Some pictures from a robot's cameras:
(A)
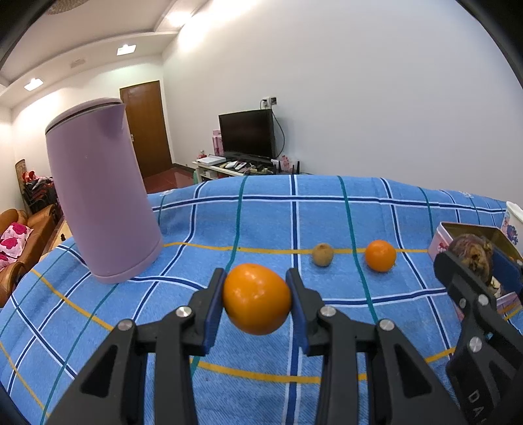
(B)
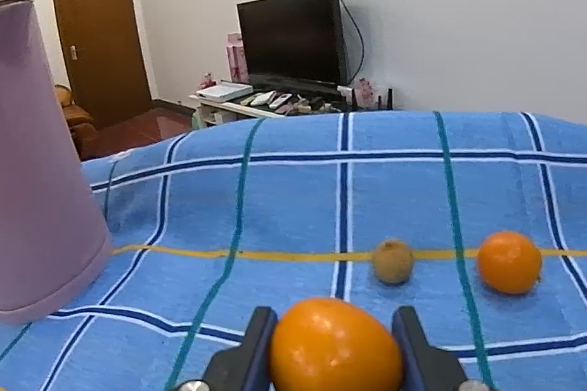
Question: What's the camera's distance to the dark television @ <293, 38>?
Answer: 170.9 cm

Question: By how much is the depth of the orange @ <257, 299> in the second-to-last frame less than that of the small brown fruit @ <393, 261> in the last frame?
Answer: 14.2 cm

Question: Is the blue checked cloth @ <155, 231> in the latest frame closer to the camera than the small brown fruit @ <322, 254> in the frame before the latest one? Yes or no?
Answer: No

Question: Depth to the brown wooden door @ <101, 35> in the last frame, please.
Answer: 319.8 cm

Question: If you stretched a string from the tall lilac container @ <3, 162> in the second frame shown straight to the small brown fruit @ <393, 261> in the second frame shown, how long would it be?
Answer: 26.4 cm

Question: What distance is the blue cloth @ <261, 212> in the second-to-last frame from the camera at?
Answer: 28.2 cm

